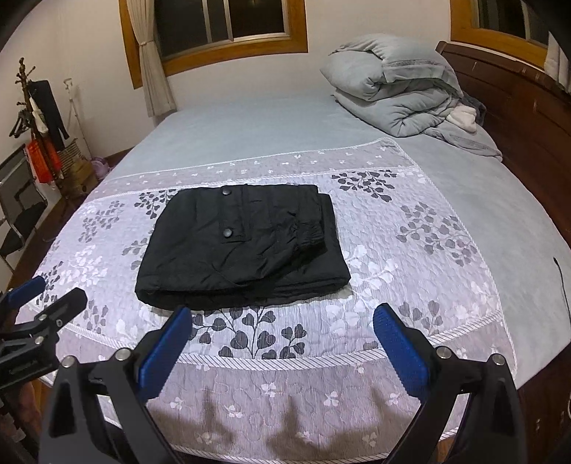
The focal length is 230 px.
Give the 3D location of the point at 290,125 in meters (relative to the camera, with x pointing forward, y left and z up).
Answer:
(0.934, -0.025, 0.478)

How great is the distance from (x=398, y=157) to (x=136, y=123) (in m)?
2.43

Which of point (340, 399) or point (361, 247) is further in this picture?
point (361, 247)

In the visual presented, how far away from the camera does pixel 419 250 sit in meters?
0.38

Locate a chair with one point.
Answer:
(14,204)

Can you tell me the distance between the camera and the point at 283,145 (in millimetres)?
780

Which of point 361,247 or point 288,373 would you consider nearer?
point 288,373

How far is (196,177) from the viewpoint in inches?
26.41

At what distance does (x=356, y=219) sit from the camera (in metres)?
0.46

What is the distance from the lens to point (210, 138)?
3.010ft

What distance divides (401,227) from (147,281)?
0.47 metres

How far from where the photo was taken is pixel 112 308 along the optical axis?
322 mm

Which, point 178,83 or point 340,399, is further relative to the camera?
point 178,83

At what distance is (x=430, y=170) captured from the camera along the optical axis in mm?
578

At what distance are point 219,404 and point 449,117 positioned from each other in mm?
1266

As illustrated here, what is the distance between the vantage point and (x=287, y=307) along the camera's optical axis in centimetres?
32.9

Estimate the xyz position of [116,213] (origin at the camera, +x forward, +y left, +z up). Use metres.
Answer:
(0.554, 0.517, 0.061)

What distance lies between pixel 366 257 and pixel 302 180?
297mm
